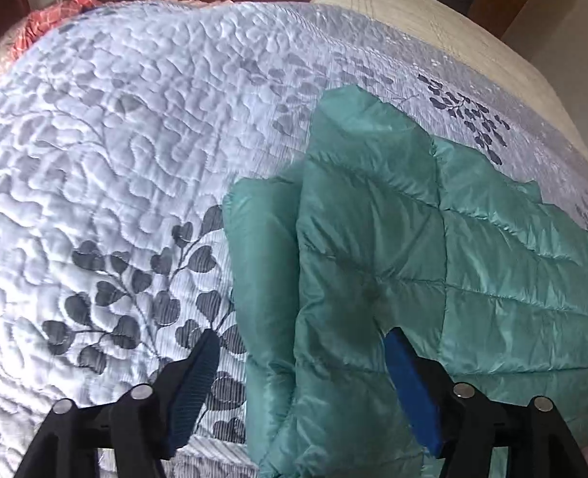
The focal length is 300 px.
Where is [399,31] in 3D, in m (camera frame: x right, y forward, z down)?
(0.192, 0.418, -0.391)

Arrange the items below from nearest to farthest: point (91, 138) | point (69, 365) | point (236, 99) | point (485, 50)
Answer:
1. point (69, 365)
2. point (91, 138)
3. point (236, 99)
4. point (485, 50)

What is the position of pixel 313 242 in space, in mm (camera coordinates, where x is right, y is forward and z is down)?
(10, 151, 2)

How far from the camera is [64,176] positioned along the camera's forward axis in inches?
6.91

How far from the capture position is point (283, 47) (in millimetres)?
304

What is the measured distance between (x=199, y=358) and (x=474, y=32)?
1.070m

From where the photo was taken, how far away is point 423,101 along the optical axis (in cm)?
33.1

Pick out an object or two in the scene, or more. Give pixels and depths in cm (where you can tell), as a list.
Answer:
- green puffer jacket (471, 264)
- bed (110, 144): 20.4 cm

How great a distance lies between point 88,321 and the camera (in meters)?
0.166

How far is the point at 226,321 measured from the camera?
0.201 meters

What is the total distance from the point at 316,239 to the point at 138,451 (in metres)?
0.125

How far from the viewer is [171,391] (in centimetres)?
6.8

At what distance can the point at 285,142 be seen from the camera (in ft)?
0.865

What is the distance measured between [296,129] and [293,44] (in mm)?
145

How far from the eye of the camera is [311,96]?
0.937ft

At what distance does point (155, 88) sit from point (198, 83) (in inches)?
1.73

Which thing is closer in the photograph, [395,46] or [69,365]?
[69,365]

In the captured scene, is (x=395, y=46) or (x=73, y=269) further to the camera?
(x=395, y=46)
